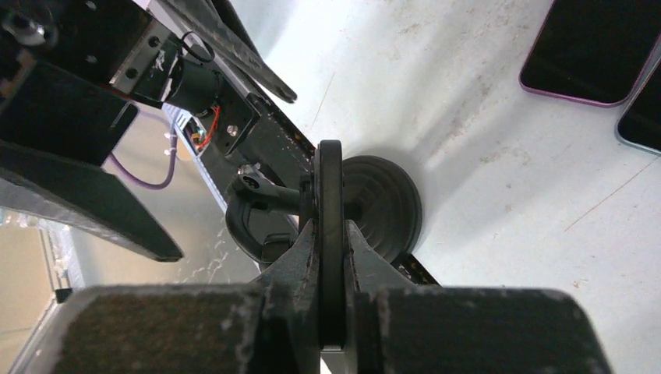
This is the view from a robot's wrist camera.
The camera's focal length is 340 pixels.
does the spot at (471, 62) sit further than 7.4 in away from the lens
Yes.
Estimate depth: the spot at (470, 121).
11.0 in.
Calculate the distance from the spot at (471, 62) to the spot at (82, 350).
12.4 in.
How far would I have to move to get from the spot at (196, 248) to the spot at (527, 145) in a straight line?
15.4 in.
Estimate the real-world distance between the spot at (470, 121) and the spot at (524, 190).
2.8 in.
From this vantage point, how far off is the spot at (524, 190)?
9.8 in.
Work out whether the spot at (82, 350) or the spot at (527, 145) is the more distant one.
The spot at (527, 145).
